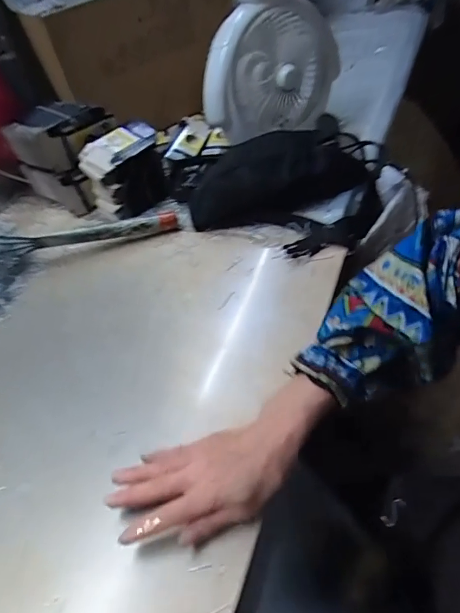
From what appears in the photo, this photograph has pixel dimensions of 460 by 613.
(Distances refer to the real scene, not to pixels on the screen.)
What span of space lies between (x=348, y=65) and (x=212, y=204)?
59.5 centimetres

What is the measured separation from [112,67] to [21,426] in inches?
27.32

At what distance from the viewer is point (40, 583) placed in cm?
36.8

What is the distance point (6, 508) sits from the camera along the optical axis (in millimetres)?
413

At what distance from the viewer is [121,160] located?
648 mm

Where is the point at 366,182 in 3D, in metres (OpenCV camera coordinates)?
(0.208, -0.190, 0.654)

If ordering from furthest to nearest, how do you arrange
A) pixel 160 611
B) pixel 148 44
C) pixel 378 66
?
pixel 378 66 > pixel 148 44 > pixel 160 611

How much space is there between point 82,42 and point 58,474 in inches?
28.19

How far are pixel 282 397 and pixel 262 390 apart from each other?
6.8 cm

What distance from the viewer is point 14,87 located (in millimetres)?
708

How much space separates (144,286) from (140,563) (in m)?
0.34

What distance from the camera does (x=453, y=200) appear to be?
1293 mm

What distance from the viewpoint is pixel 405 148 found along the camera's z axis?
108.6 centimetres

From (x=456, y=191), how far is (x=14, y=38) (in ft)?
3.85

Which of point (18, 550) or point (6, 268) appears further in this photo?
point (6, 268)

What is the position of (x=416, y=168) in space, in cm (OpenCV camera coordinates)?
(50.7, -37.5, 116.5)

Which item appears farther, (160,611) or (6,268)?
(6,268)

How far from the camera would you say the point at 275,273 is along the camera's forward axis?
0.58 m

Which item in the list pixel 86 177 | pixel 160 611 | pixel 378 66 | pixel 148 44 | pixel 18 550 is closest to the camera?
pixel 160 611

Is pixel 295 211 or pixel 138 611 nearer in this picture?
pixel 138 611

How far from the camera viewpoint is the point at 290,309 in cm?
53.3

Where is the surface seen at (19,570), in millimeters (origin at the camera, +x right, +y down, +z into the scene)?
(-185, 232, 376)

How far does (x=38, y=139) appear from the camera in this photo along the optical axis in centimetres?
65.6
